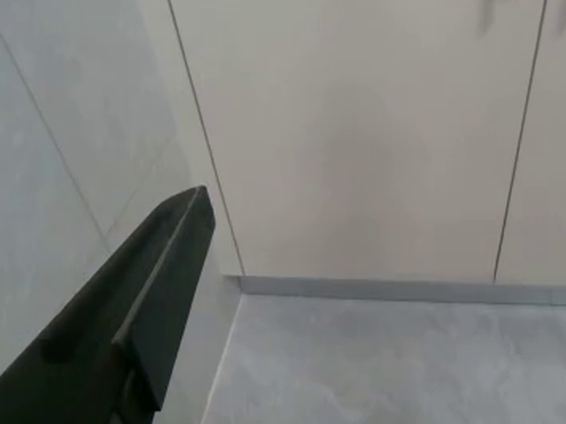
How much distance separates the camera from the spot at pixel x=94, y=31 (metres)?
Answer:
0.507 metres
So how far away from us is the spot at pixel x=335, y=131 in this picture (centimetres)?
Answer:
62.3 centimetres
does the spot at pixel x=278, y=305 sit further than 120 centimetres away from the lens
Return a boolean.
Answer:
false
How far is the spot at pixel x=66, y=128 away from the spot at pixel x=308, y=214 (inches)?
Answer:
13.0 inches
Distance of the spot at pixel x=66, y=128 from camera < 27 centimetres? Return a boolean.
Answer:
false
